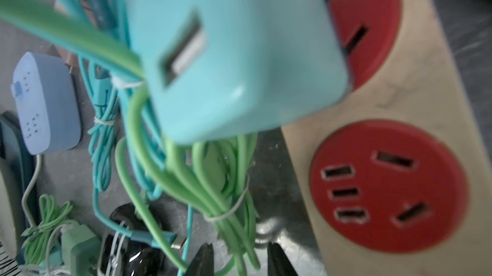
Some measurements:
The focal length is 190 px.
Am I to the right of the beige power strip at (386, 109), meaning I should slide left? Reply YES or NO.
NO
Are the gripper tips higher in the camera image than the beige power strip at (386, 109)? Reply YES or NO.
NO
